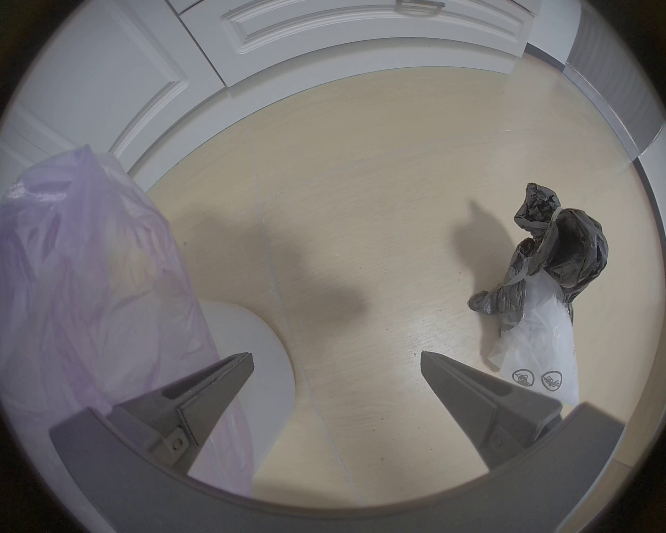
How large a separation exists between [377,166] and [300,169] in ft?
0.357

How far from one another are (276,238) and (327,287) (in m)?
0.093

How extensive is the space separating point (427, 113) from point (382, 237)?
0.816 feet

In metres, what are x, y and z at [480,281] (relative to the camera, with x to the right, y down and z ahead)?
(0.167, 0.017, 0.167)

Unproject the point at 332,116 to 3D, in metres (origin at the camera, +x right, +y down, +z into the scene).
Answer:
(-0.001, -0.257, 0.253)

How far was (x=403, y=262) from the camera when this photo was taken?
18.9 centimetres

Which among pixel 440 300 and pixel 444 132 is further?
pixel 444 132

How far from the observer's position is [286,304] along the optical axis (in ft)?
0.671

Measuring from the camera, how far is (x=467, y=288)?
0.169m

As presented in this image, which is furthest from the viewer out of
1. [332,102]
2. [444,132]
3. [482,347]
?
[332,102]

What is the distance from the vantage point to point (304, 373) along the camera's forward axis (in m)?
0.185

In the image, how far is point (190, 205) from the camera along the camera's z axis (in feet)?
0.895

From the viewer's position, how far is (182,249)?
10.02 inches

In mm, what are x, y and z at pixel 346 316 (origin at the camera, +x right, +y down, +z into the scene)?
(15, 54, 189)

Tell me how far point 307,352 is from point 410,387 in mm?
119

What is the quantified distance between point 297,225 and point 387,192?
0.393 ft

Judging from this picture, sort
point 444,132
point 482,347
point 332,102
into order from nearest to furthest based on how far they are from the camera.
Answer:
1. point 482,347
2. point 444,132
3. point 332,102

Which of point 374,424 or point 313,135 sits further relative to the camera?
point 313,135

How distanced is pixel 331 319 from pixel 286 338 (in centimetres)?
5.8

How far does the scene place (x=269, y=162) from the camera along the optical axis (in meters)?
0.253

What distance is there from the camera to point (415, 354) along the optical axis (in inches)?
6.61

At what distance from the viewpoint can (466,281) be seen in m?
0.171
